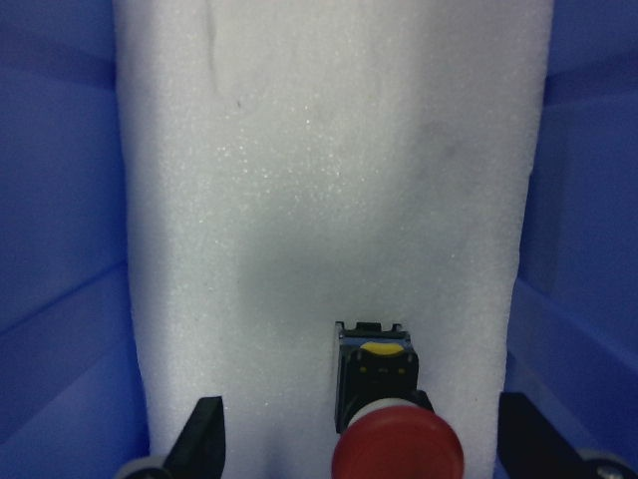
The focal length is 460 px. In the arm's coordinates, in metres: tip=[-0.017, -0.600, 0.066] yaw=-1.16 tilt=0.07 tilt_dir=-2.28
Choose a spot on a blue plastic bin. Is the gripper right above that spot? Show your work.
Blue plastic bin: pixel (72, 398)
Spot straight below the gripper: (357, 407)
Error right in the image ≈ -0.101 m
Error up in the image ≈ 0.003 m
Image right, in the arm's axes = (cos(yaw), sin(yaw)) = (cos(-1.16), sin(-1.16)) = (0.399, -0.917)
Image up, in the arm's axes = (-sin(yaw), cos(yaw)) = (0.917, 0.399)
Move = error right × image right + error up × image up = -0.101 × (0.399, -0.917) + 0.003 × (0.917, 0.399) = (-0.038, 0.094) m
New position = tip + move = (-0.017, -0.600) + (-0.038, 0.094) = (-0.055, -0.506) m
Distance to move = √((-0.038)² + 0.094²) = 0.101 m
Lined up (within 0.02 m)? 0.101 ≥ 0.02, so no
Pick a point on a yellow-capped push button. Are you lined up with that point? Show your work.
Yellow-capped push button: pixel (377, 348)
Spot straight below the gripper: (357, 407)
Error right in the image ≈ 0.008 m
Error up in the image ≈ 0.017 m
Image right, in the arm's axes = (cos(yaw), sin(yaw)) = (cos(-1.16), sin(-1.16)) = (0.399, -0.917)
Image up, in the arm's axes = (-sin(yaw), cos(yaw)) = (0.917, 0.399)
Move = error right × image right + error up × image up = 0.008 × (0.399, -0.917) + 0.017 × (0.917, 0.399) = (0.019, -0.001) m
New position = tip + move = (-0.017, -0.600) + (0.019, -0.001) = (0.002, -0.601) m
Distance to move = √(0.019² + (-0.001)²) = 0.019 m
Lined up (within 0.02 m)? 0.019 < 0.02, so yes
